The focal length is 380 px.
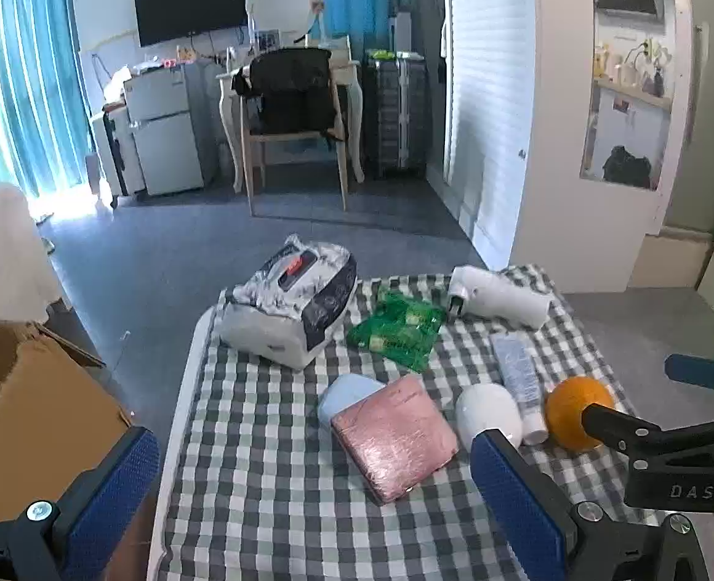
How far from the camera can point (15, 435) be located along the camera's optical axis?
13.2cm

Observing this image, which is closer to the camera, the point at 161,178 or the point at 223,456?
the point at 223,456

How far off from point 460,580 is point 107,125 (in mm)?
2515

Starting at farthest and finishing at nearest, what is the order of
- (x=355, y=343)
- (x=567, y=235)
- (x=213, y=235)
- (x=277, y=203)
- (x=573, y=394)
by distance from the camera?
(x=277, y=203), (x=213, y=235), (x=567, y=235), (x=355, y=343), (x=573, y=394)

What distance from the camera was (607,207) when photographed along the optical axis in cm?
104.9

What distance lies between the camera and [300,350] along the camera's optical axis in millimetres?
284

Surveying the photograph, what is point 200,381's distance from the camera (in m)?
0.287

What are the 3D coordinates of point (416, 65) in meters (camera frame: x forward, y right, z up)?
(1.759, 0.346, 1.201)

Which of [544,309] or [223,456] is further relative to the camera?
[544,309]

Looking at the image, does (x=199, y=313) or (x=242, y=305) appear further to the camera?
(x=199, y=313)

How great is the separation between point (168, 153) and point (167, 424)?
174.1cm

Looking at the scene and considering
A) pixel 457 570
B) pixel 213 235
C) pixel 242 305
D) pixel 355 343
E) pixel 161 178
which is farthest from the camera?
pixel 161 178

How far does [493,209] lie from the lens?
1.283 metres

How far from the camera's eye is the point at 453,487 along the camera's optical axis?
21.4cm

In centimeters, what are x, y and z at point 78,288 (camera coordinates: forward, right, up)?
(133.8, -121.1, 3.4)

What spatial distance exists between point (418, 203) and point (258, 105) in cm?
89.2

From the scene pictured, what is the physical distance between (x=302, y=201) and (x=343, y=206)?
0.222m

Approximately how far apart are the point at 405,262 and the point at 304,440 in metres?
1.201

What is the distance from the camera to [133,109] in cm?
176.0

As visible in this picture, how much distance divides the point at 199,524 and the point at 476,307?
0.286 m

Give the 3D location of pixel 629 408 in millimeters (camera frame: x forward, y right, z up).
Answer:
(247, 233, -91)

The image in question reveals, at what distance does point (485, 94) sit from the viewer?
1.201 m

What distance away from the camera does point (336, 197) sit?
6.262ft
